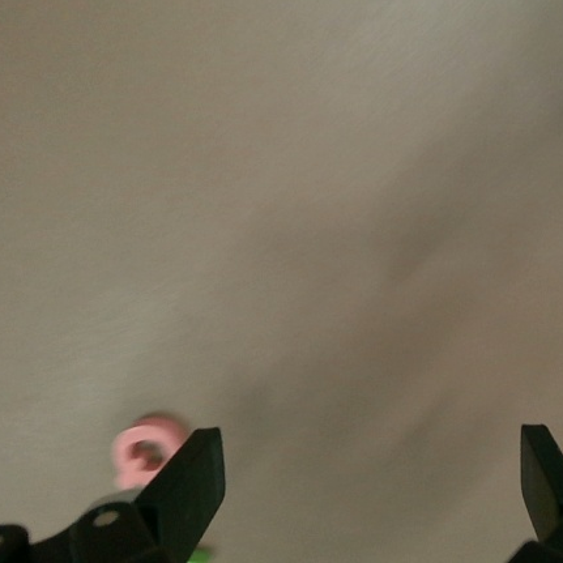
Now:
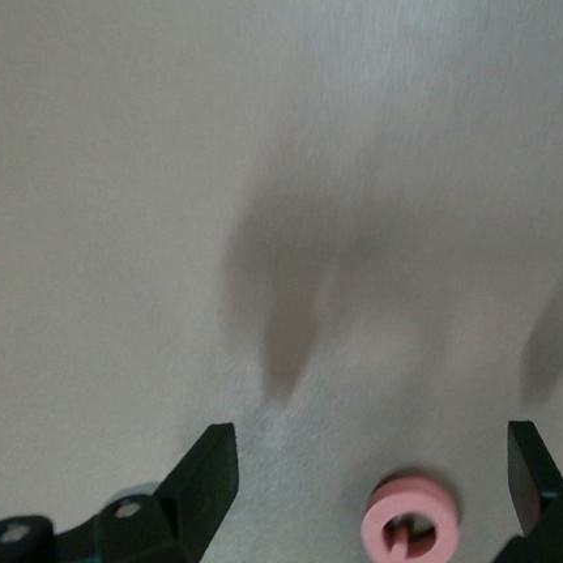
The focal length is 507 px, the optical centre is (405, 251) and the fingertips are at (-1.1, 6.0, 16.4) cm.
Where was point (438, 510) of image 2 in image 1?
[170, 443]
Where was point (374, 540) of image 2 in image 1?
[120, 451]
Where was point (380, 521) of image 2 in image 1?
[129, 440]
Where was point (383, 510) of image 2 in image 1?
[135, 434]
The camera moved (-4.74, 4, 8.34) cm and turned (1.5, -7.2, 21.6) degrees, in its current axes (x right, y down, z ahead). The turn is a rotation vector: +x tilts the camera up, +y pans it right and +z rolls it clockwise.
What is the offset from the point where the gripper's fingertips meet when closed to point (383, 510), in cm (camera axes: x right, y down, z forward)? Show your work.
Match in image 1: (135, 434)
Lens distortion: small
Corrected for the turn = (135, 434) rotated by (-1.5, 7.2, -21.6) degrees = (292, 512)
Disparity in x = 292 − 383 = -91 px
Pixels from centre = 292 − 405 = -113 px
Depth = (focal length × move right − pixels from centre × move ahead) ÷ disparity = (507 × (-4.74) − (-113) × 8.34) ÷ (-91) = (-2403.18 − (-942.42)) ÷ (-91) = -1460.76 ÷ (-91) = 16.1 cm
Right of the camera = (x − centre x) × depth ÷ focal length = (383 − 405) × 16.1 ÷ 507 = -0.7 cm
Down from the camera = (y − centre y) × depth ÷ focal length = (510 − 251) × 16.1 ÷ 507 = 8.2 cm
From the fingertips = (right, down, depth) − fingertips = (-0.7, 8.2, 16.1) − (-1.1, 6.0, 16.4) = (0.4, 2.2, -0.3) cm
Between the fingers? no
